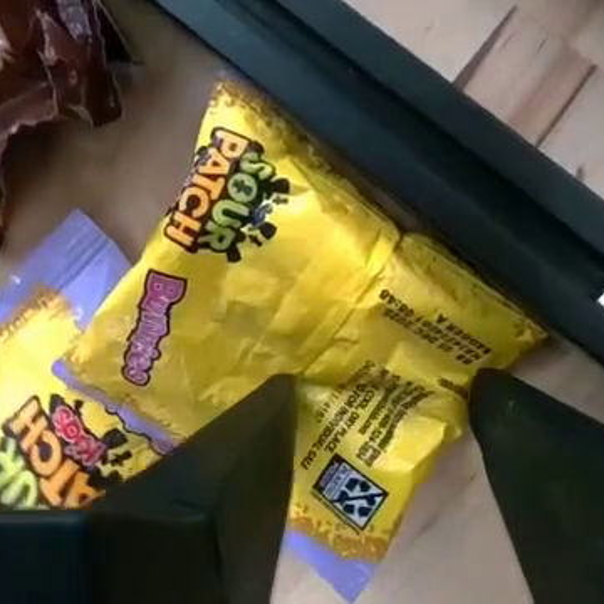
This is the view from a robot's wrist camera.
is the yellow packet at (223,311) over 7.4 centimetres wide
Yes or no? No
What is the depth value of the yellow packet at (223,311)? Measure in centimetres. Approximately 9.9 centimetres
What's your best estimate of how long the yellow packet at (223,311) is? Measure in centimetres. Approximately 6.1 centimetres
